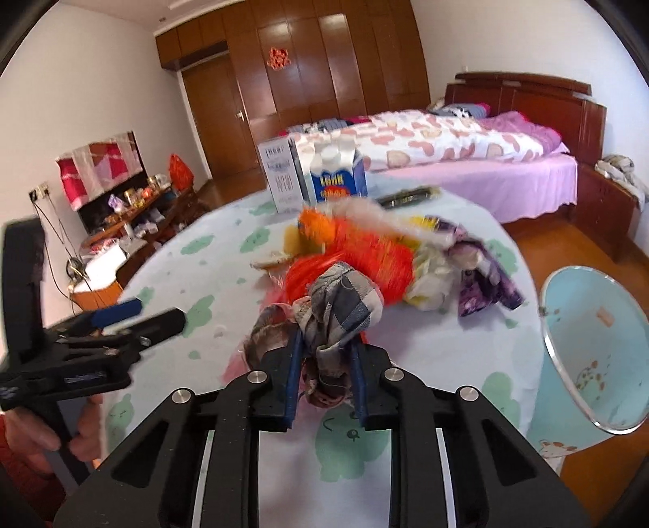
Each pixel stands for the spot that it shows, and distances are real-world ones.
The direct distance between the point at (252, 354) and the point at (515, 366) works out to 18.0 centimeters.
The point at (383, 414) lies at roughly 6.4 centimeters from the camera.
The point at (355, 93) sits 278.8 centimeters from the camera.
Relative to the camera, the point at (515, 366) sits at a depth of 13.0 centimeters.
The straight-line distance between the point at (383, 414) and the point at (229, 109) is 400.9 centimeters.
